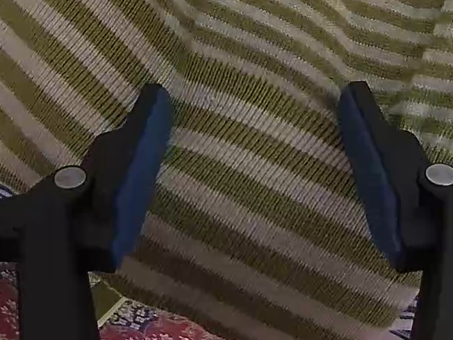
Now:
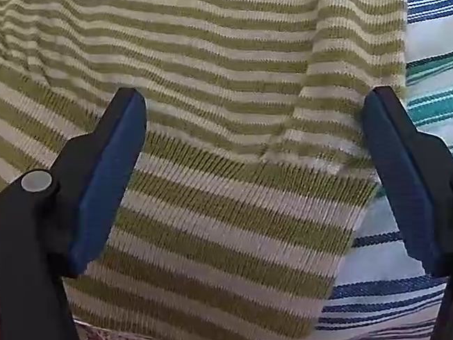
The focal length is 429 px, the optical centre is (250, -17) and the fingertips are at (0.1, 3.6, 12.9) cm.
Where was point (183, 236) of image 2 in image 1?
[278, 202]
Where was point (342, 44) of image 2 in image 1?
out of view
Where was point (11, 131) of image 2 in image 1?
[46, 11]
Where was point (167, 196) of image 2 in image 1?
[264, 148]
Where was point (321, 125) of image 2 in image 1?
[447, 98]
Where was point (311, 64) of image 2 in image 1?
[441, 25]
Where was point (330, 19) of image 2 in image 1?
out of view
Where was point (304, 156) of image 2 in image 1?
[426, 132]
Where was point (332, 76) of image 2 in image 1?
out of view
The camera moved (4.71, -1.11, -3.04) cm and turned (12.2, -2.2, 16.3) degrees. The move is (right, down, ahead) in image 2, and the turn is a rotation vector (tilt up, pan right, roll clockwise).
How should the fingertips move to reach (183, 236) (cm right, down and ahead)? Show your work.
Match in image 1: (278, 202)
Lens distortion: too large to triangulate
Depth ~ 11.3 cm
Right of the camera ~ -2.1 cm
Down from the camera ~ 7.7 cm
Offset = (right, down, depth) - fingertips = (-2.1, 7.7, 11.3) - (0.1, 3.6, 12.9) = (-2.2, 4.1, -1.6) cm
Would closing now pinch that exact spot? no
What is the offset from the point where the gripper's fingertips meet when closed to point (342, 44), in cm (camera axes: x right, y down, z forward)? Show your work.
Match in image 1: out of view, so can't triangulate
Depth ~ 13.2 cm
Right of the camera = (x - centre x) * depth / focal length = (342 - 250) * 13.2 / 429 = 2.8 cm
Down from the camera = (y - centre y) * depth / focal length = (44 - (-17)) * 13.2 / 429 = 1.9 cm
Offset = (right, down, depth) - fingertips = (2.8, 1.9, 13.2) - (0.1, 3.6, 12.9) = (2.7, -1.7, 0.3) cm
Would closing now pinch that exact spot? maybe
